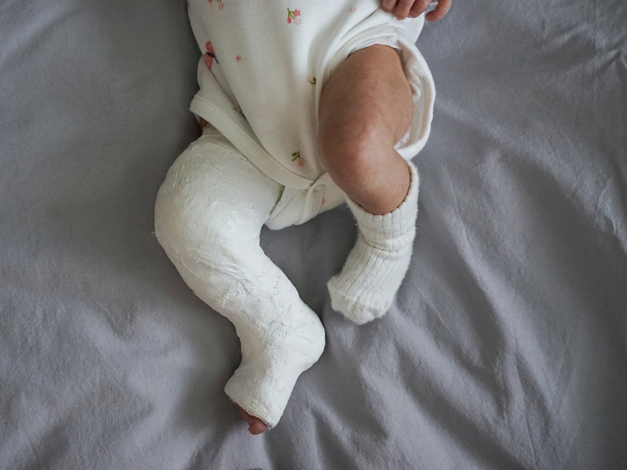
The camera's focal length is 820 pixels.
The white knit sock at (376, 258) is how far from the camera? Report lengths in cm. ~47.4 centimeters
